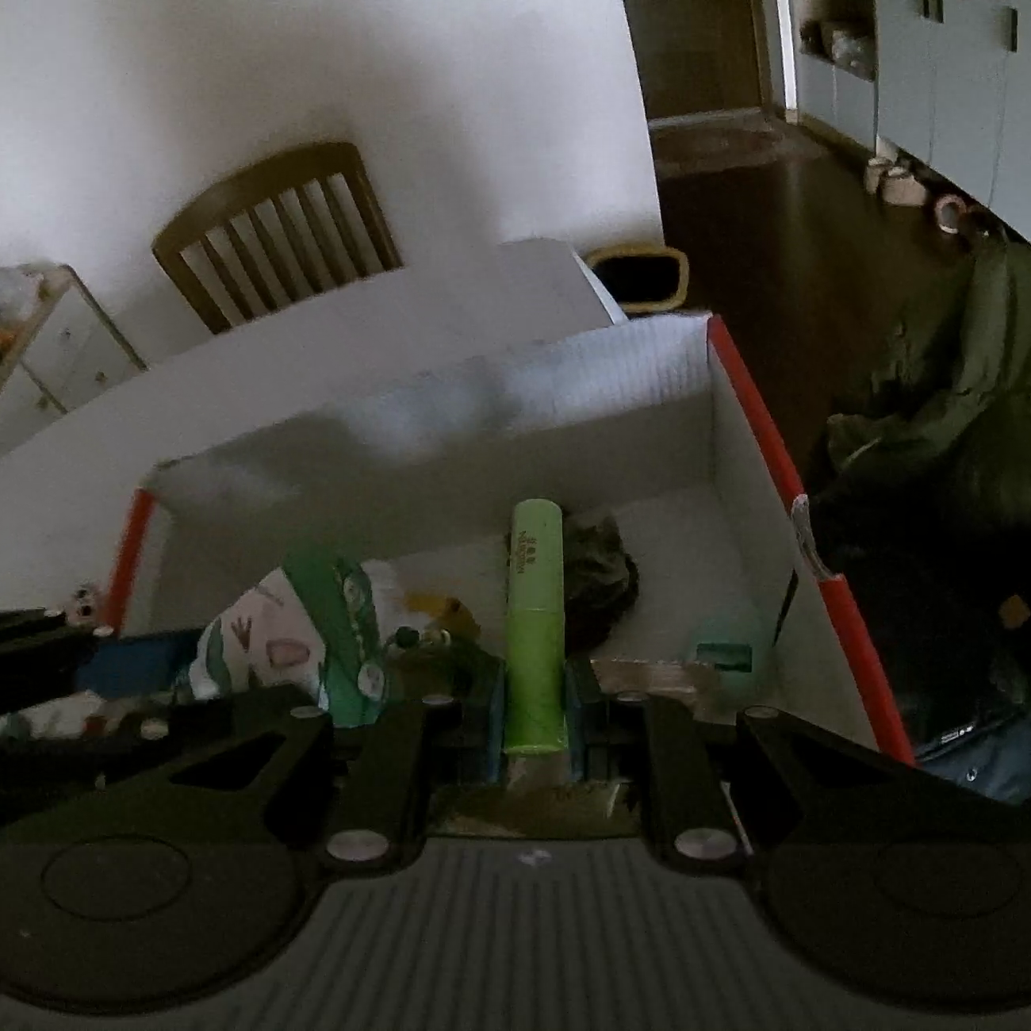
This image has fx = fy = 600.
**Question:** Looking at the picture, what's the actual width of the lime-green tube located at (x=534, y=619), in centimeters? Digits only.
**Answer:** 1.5

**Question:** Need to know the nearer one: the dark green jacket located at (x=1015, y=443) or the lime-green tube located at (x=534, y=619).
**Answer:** lime-green tube

